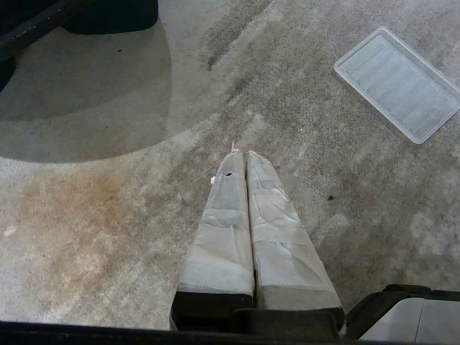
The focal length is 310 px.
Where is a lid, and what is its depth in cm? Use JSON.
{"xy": [401, 83], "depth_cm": 72.9}
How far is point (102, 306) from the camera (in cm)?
60.9
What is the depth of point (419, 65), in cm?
74.1
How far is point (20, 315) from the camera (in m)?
0.596
